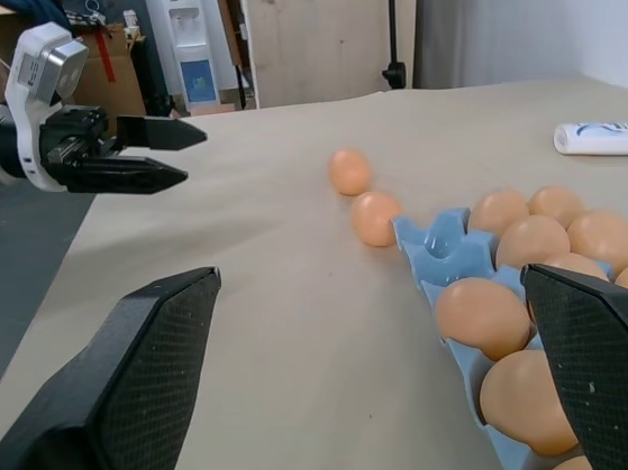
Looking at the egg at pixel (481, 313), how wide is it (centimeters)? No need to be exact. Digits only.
5
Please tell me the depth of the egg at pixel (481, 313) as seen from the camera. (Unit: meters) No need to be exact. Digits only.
0.21
